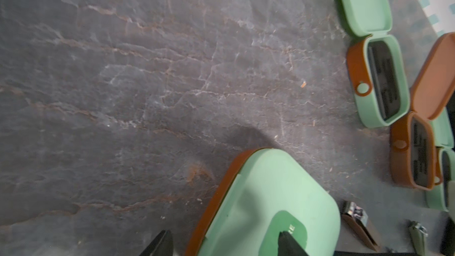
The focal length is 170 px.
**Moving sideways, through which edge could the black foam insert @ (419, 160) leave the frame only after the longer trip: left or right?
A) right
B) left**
B

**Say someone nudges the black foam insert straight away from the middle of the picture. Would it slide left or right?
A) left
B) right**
B

